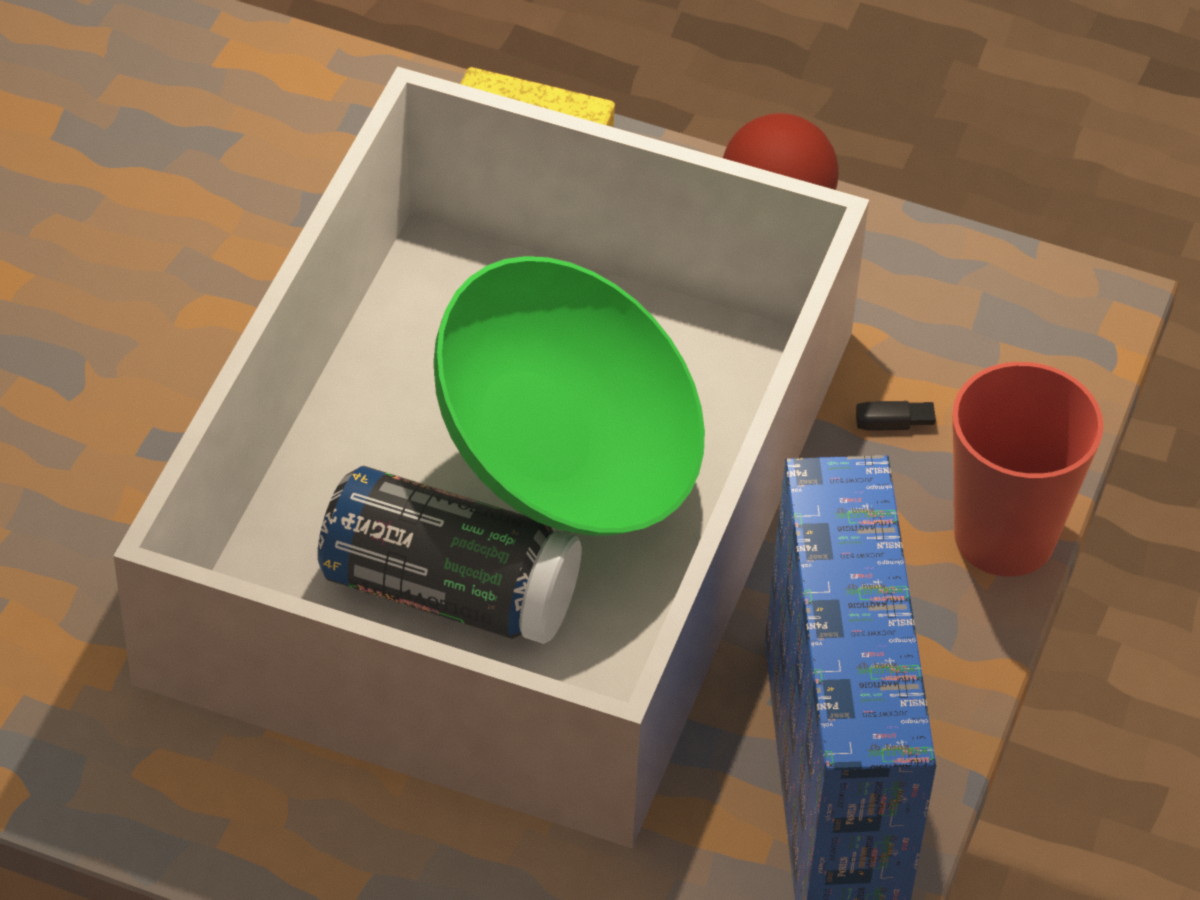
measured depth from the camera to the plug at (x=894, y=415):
7 ft.
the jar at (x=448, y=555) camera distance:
6 ft.
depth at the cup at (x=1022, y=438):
6 ft.
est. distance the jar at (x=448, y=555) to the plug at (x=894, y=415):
1 ft.
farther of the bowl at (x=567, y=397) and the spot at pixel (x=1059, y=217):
The spot at pixel (x=1059, y=217).
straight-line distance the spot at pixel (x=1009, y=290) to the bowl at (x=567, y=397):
1 ft.
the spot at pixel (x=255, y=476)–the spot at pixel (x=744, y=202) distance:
1 ft.
